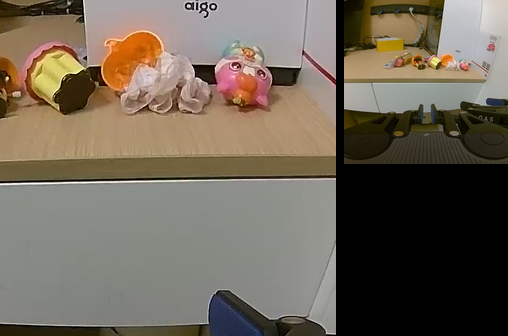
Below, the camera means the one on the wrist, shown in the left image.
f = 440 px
<question>The wooden desktop @ (28,143) is how far from the pink pig-like toy @ (242,83)?</question>
<answer>17.5 cm</answer>
<question>Pixel (123,305) is how far from the pink-and-yellow cupcake toy @ (58,79)?</question>
<answer>19.4 cm</answer>
<question>Pixel (55,134) is how far from pixel (327,188)?</question>
<answer>20.5 cm</answer>
<question>Pixel (319,58) is how far from pixel (244,214)?</question>
<answer>15.8 cm</answer>
<question>Pixel (40,13) is how far from pixel (277,85)?</question>
<answer>51.1 cm</answer>
<question>The pink pig-like toy @ (242,83) vs pixel (277,85): is the first one farther from the camera?</question>
<answer>no</answer>
